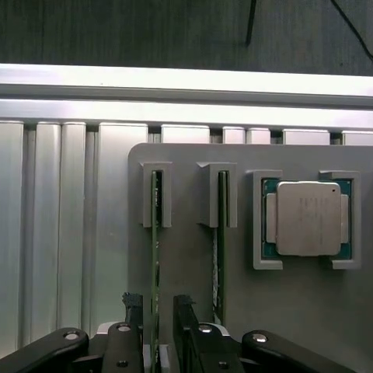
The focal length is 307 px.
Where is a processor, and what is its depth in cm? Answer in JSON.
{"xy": [307, 219], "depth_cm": 17.6}
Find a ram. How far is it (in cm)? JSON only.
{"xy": [155, 225], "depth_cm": 16.6}
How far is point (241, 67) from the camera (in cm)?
106.0
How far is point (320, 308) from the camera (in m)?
0.189
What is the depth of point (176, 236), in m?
0.187
